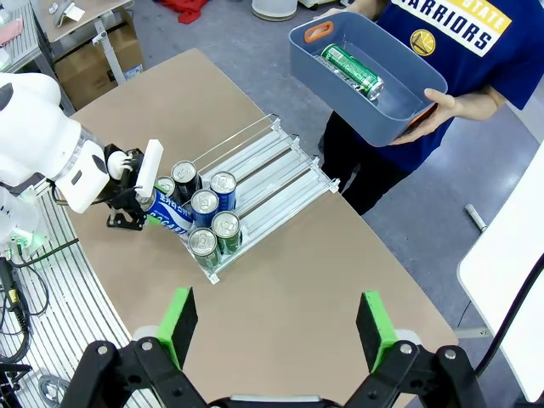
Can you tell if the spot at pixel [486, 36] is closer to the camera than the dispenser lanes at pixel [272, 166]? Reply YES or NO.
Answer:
YES.
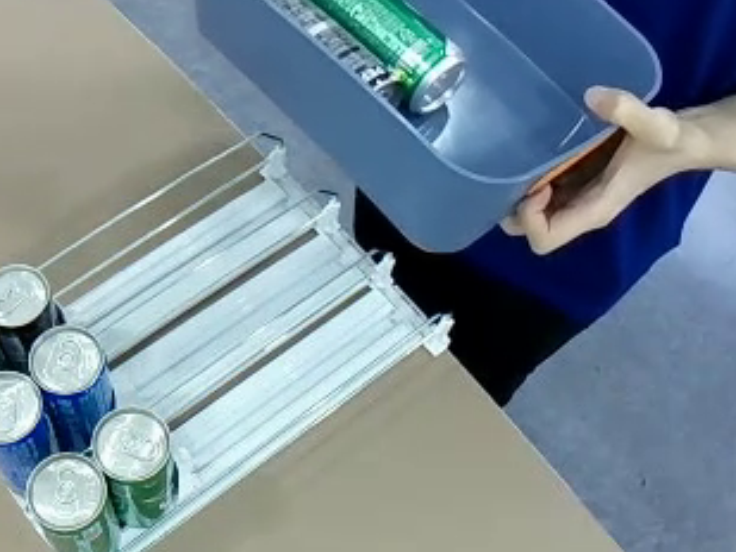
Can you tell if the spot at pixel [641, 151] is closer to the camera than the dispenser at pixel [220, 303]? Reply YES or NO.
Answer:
YES.
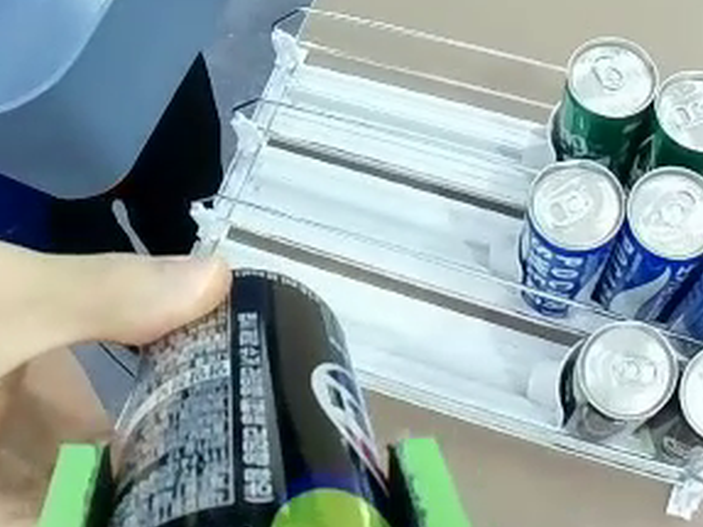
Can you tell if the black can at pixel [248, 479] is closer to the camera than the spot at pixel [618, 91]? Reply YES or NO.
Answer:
YES.
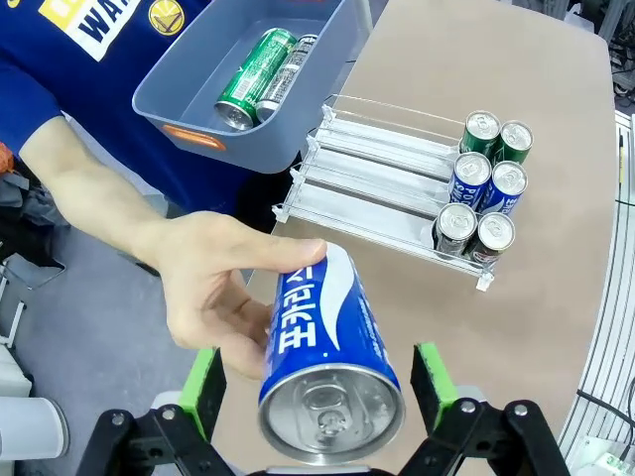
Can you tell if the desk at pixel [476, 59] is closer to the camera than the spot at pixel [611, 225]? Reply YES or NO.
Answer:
NO.
